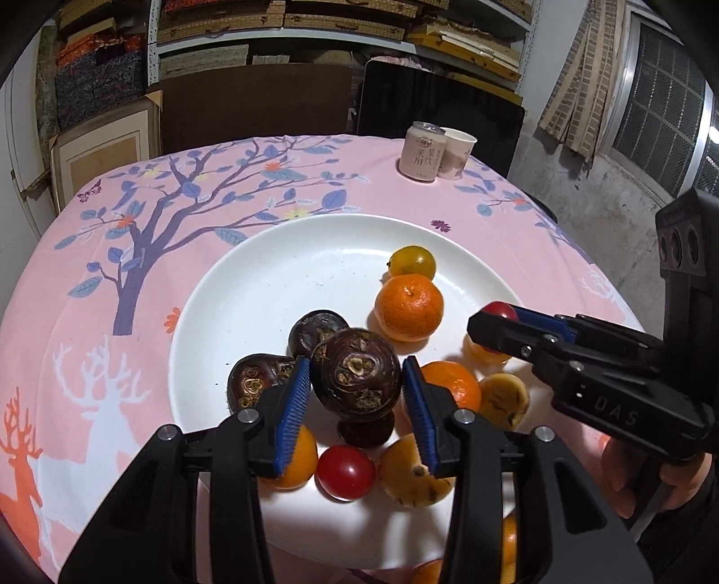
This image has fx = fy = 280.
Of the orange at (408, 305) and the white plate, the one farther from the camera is the white plate.
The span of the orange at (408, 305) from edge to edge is 5 cm.
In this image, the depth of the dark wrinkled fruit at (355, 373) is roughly 11 cm.
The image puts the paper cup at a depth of 38 cm.
